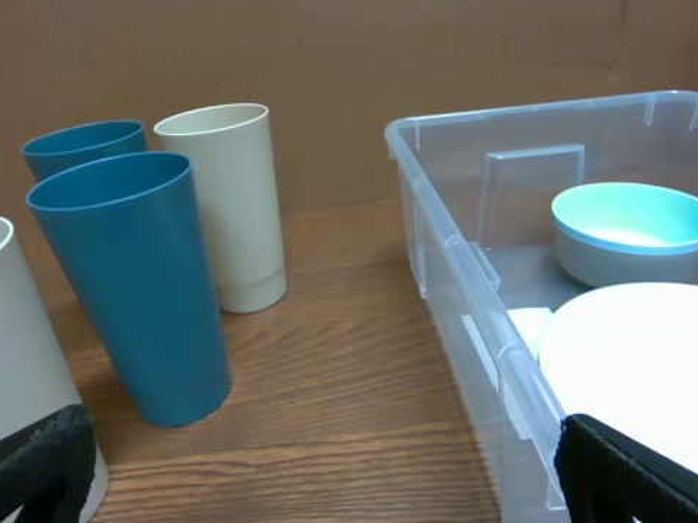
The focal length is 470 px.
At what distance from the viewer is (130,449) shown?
30.1cm

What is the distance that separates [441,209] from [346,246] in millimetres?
268

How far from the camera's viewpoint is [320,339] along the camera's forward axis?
1.259 ft

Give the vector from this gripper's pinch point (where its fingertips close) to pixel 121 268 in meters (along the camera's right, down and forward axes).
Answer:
(-0.115, -0.031, 0.148)

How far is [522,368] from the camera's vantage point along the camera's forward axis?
0.505 ft

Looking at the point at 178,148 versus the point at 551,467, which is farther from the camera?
the point at 178,148

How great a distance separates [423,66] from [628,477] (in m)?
0.541

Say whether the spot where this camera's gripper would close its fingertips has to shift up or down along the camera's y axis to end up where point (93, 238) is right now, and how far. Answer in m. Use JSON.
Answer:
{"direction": "up", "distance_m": 0.045}

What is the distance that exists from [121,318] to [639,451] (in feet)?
0.838

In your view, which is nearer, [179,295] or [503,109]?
[179,295]

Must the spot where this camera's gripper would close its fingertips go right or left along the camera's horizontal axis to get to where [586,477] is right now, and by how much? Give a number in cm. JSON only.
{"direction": "right", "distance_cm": 4.8}

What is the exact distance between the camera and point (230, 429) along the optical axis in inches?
12.22

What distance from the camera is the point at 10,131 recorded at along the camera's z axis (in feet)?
1.773

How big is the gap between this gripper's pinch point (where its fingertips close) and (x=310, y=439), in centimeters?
21.9

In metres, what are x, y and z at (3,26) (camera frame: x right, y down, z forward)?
(-0.371, -0.252, 0.488)

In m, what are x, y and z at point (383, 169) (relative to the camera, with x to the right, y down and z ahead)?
(0.043, -0.118, 0.607)

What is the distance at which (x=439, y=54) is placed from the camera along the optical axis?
543 millimetres

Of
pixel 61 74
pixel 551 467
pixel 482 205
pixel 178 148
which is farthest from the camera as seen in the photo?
pixel 61 74

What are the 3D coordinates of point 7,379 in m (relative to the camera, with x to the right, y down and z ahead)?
(-0.148, 0.051, 0.197)

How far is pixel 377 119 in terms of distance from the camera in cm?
57.4

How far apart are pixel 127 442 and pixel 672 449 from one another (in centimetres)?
32.3

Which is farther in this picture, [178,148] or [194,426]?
[178,148]

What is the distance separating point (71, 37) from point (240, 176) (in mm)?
319

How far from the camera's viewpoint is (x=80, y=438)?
0.287ft

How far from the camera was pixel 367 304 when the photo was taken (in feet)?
1.383

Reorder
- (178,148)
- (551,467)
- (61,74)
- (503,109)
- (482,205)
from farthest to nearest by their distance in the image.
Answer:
(61,74), (482,205), (503,109), (178,148), (551,467)

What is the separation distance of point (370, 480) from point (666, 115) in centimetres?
40.4
